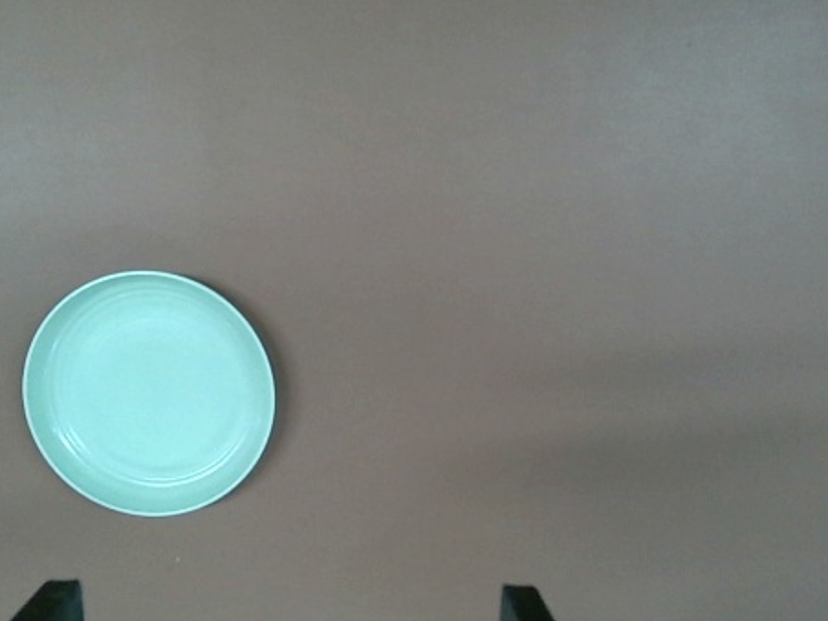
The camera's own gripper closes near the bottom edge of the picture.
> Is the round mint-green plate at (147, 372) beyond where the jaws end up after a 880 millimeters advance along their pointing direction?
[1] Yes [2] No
2
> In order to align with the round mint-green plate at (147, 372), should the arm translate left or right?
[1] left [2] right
1
